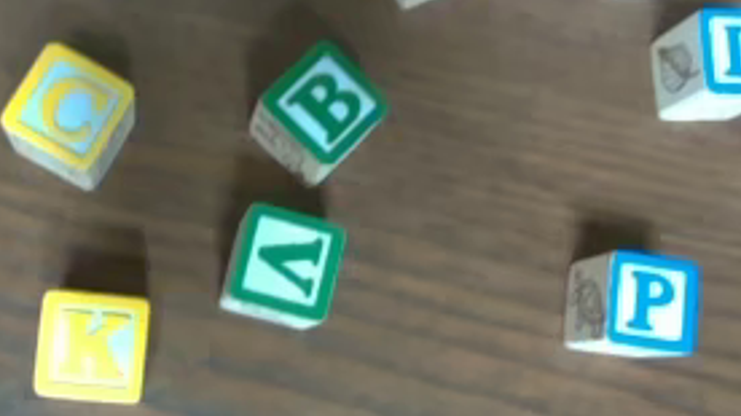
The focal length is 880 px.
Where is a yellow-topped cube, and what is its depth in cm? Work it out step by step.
Location: (92, 344)
Edge pixels: (86, 402), (97, 292)
Apparent span = √((97 − 86)² + (402 − 292)²) = 111 px
True span ≈ 3.1 cm
Depth = focal length × true span / apparent span = 880 × 3.1 / 111 = 24.6 cm
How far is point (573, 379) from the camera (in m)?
0.302
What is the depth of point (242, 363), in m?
0.285
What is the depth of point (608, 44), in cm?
31.8
